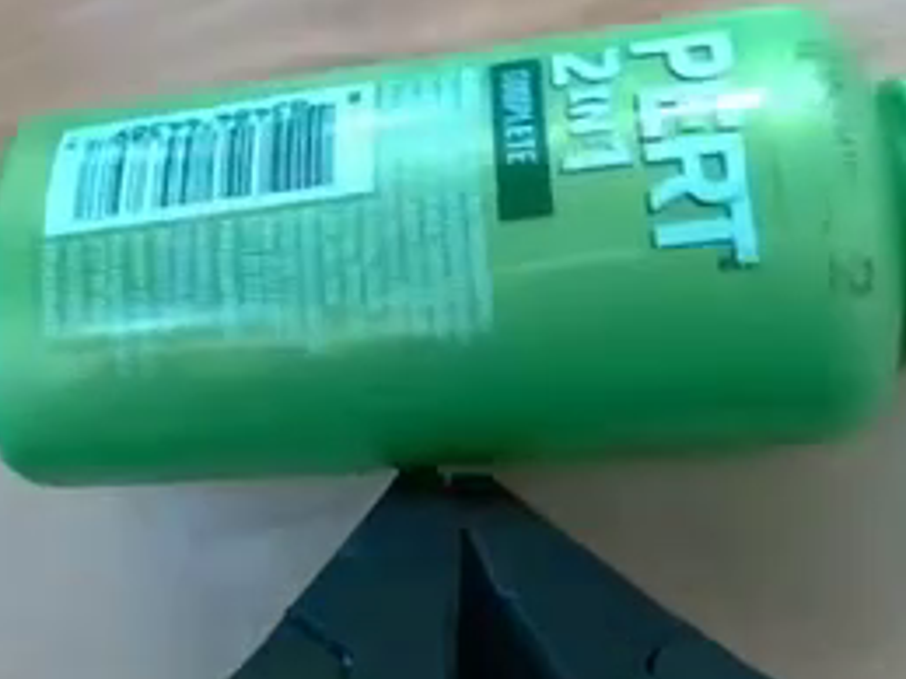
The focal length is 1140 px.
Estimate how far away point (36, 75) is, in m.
0.135
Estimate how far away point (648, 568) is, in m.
0.116
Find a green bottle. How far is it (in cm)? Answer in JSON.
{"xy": [554, 239], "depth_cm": 8.6}
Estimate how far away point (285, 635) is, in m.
0.071
